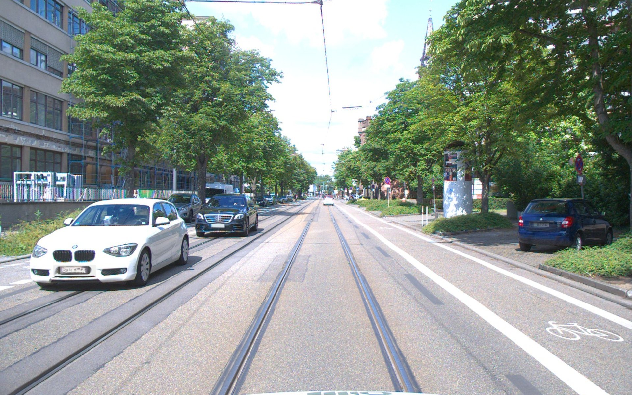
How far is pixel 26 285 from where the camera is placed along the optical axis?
9069mm

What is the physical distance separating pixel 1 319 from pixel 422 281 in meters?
6.64

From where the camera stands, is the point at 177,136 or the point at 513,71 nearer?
the point at 513,71

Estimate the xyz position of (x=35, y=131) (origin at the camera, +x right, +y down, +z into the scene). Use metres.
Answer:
(-21.49, -4.48, 39.98)

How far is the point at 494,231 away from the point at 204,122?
1791cm

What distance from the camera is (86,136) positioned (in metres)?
45.2

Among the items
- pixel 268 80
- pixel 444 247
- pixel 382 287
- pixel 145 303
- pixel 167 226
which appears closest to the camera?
pixel 145 303

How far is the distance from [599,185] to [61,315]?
23336 mm

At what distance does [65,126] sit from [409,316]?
44.9m

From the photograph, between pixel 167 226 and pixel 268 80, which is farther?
pixel 268 80

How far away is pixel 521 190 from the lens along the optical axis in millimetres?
32701

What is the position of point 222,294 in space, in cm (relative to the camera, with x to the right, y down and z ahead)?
(-153, 148, 825)

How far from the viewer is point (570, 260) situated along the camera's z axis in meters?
11.1

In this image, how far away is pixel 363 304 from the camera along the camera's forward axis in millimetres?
7535

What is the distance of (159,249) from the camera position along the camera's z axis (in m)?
9.57

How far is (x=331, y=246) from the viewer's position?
16.1 meters

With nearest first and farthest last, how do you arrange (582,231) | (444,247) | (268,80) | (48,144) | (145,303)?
1. (145,303)
2. (582,231)
3. (444,247)
4. (268,80)
5. (48,144)

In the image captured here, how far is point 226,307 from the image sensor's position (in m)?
7.18

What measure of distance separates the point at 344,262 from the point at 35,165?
36.2 m

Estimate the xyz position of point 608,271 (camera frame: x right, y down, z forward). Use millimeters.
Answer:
(5475, 1402, 10133)

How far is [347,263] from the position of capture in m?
12.1

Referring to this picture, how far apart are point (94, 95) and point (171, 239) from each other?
13.8 metres

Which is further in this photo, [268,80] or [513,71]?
[268,80]
